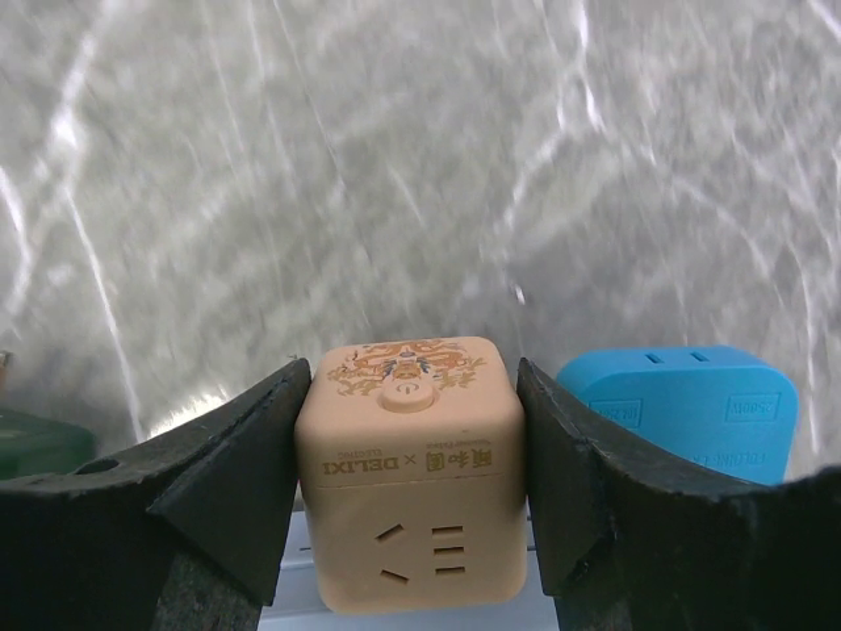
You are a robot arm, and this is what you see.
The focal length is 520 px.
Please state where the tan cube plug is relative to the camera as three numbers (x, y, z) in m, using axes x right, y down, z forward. (-0.005, 0.027, 0.120)
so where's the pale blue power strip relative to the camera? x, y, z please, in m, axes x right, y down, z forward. (0.085, 0.028, 0.152)
